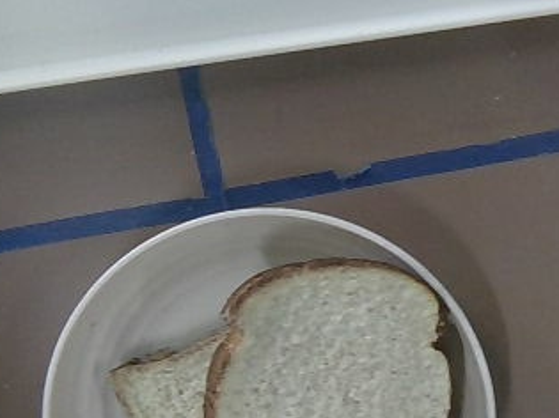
Q1. If I'm looking through this camera, how far away is the spot at <302, 397>? A rough figure will do.
A1. 33 cm

Q2. Find the distance between the spot at <460, 312> and the camera. A rough figure will do.
A2. 34 cm

Q3. Estimate how far from the lens the spot at <185, 218> is. A rough figure will do.
A3. 38 cm

